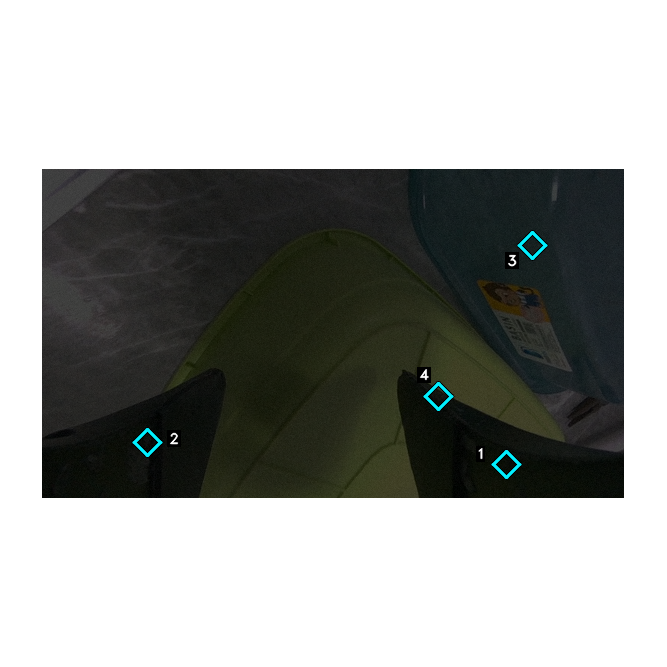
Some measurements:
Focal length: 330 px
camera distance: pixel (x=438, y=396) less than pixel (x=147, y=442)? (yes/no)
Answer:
no
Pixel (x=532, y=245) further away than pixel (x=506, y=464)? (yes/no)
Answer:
yes
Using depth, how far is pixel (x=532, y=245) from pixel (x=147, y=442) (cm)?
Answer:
around 33.2 cm
